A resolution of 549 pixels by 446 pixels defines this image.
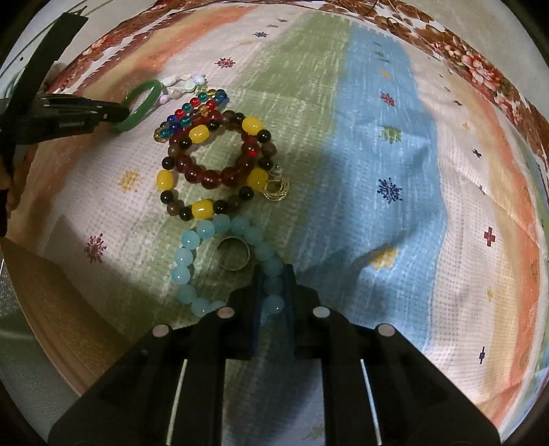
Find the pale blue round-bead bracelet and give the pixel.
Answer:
(191,240)

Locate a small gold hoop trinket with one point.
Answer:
(276,188)

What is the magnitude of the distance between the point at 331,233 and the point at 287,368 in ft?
0.28

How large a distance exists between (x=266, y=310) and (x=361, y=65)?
299mm

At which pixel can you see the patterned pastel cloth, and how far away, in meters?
(377, 154), 0.152 meters

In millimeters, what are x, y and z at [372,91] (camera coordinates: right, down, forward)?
(108, -143, 181)

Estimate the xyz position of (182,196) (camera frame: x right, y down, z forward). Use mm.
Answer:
(-63, -18, 134)

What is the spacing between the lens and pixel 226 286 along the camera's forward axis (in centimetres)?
11.6

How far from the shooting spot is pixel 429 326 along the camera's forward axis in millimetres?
103

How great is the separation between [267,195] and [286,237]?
0.03m

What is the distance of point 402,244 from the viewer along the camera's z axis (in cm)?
12.1

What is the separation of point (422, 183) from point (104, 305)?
10.08 inches

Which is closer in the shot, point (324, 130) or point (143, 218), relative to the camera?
point (143, 218)

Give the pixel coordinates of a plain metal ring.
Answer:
[234,253]

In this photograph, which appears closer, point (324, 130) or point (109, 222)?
point (109, 222)

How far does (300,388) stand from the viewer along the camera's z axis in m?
0.09

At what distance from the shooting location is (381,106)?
172 millimetres

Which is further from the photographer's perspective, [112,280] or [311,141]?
[311,141]

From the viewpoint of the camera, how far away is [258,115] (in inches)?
6.32

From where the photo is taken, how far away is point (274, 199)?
13.5 cm

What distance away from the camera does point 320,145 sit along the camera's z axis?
5.98 inches
